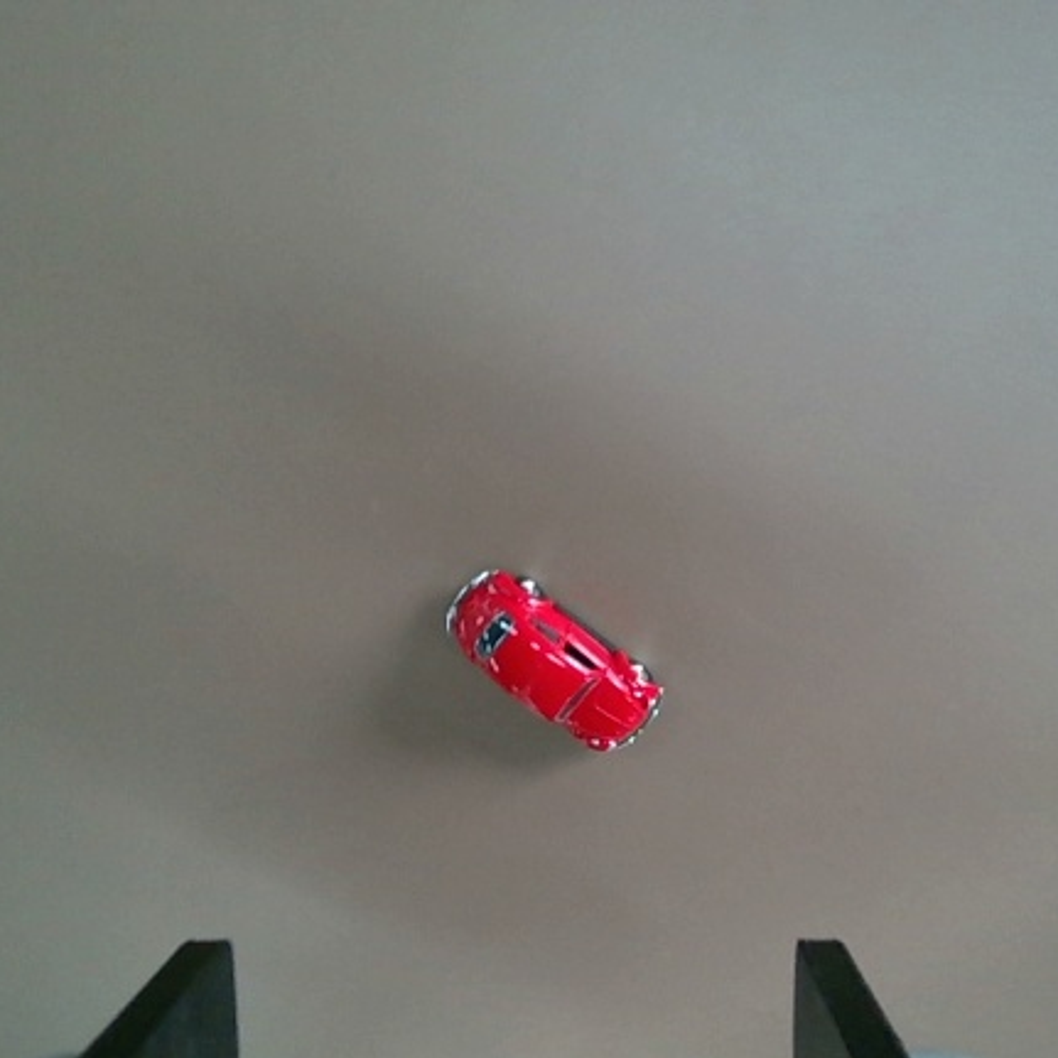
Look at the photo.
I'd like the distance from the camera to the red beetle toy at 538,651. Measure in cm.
43.9 cm.
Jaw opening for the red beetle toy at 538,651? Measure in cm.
4.7 cm.
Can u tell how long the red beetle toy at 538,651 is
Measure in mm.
110 mm.
